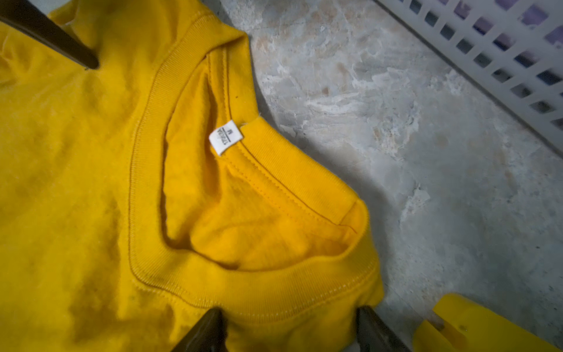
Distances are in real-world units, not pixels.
Say how far the point at 99,157 is from the point at 257,253.
0.110 m
Estimate how far from the lens the point at 443,80 is.
0.111 m
Depth to the point at 99,157, please.
0.119 m
In terms of distance to the camera, which is greater: the point at 490,291 or the point at 366,21?
the point at 366,21
Along the viewing direction, how far away is the point at 180,335?
0.099 m
